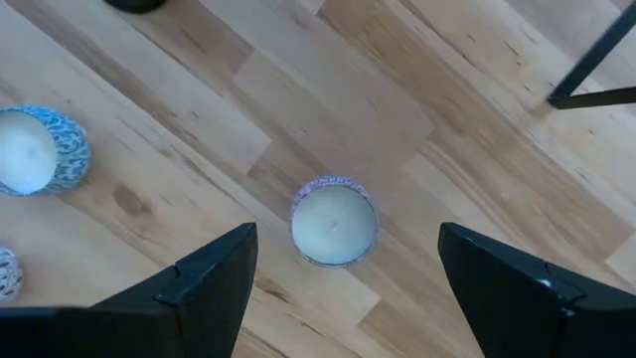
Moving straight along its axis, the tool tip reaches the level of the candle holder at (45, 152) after 0.114 m.
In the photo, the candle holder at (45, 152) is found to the left of the gripper.
